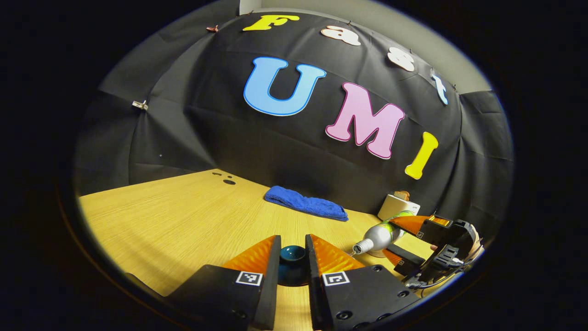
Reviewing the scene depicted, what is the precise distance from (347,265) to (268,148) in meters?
0.58

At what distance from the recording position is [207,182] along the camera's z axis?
0.46 metres

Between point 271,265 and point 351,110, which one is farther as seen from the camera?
point 351,110

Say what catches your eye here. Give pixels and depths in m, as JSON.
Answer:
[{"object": "wooden table", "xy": [184, 216], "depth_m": 0.213}, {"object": "teal teacup lid", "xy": [292, 256], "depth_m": 0.102}, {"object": "folded blue towel", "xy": [306, 207], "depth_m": 0.498}, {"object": "tilted bottle", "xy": [379, 235], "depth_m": 0.174}, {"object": "white toaster", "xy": [398, 206], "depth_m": 0.530}]

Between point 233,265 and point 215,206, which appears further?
point 215,206

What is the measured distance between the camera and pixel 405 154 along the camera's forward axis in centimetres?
58.8

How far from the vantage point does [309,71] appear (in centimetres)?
52.7

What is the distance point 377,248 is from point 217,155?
0.71 m

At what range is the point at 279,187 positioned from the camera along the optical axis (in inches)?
24.83

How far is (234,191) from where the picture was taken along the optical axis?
477 mm

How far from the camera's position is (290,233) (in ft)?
1.02

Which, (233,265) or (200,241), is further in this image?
(200,241)

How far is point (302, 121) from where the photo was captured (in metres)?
0.58

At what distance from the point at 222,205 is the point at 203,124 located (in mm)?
456

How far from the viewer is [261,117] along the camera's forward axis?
57.2 cm

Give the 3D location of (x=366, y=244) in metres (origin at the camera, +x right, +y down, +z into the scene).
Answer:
(0.108, 0.129, 0.169)

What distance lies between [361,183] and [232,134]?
645 millimetres

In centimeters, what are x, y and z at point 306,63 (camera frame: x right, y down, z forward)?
(5.8, -55.9, 52.0)
